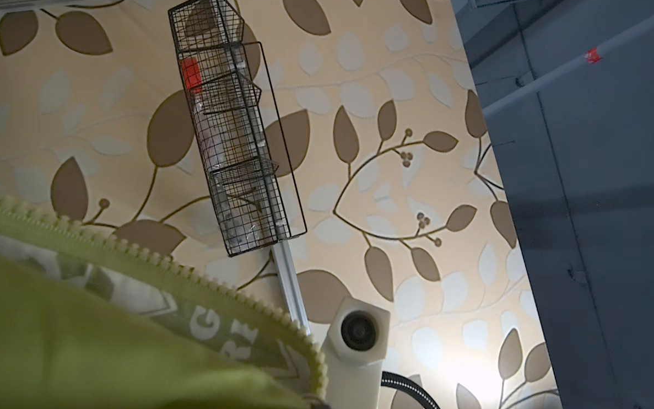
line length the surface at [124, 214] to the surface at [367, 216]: 18 inches
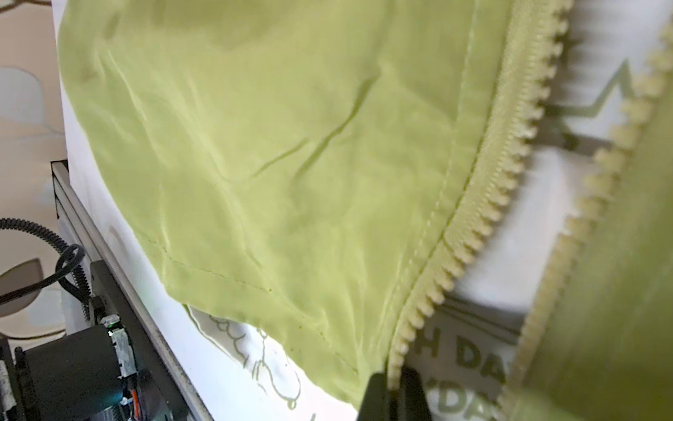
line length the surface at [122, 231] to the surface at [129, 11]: 10 inches
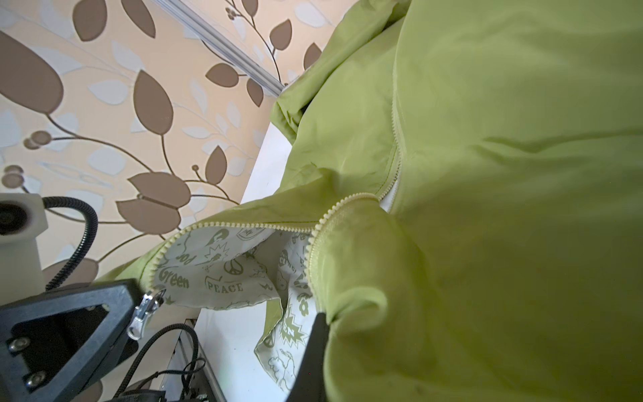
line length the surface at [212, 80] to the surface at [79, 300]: 27 inches
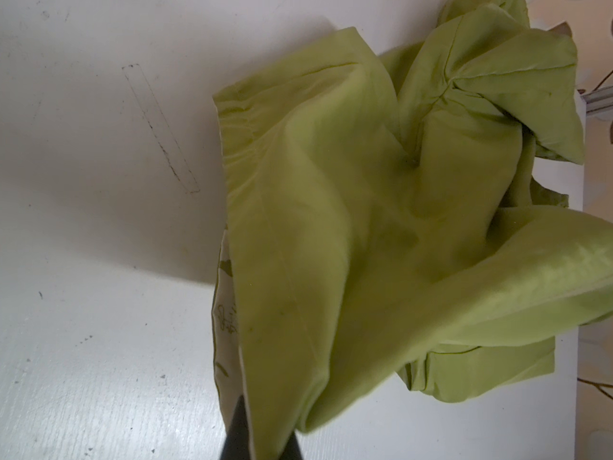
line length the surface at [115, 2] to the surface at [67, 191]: 5 inches
